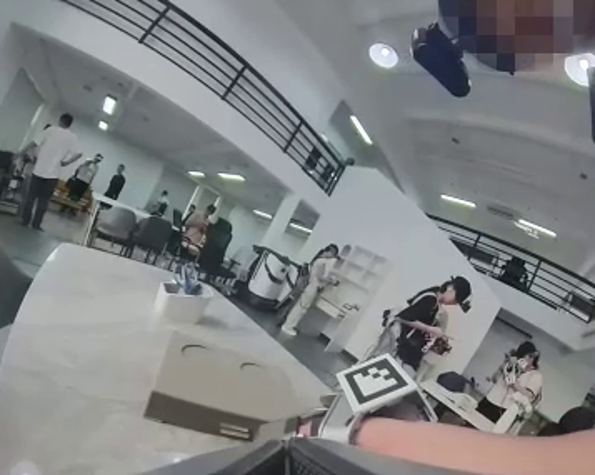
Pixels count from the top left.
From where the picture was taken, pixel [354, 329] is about 4.0 m away.
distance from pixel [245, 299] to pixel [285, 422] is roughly 4.2 m
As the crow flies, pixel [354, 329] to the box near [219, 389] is 4.1 m.
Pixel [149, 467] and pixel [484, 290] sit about 4.2 m from each other.
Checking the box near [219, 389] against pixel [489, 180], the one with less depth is the box near [219, 389].
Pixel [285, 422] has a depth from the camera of 0.2 m.
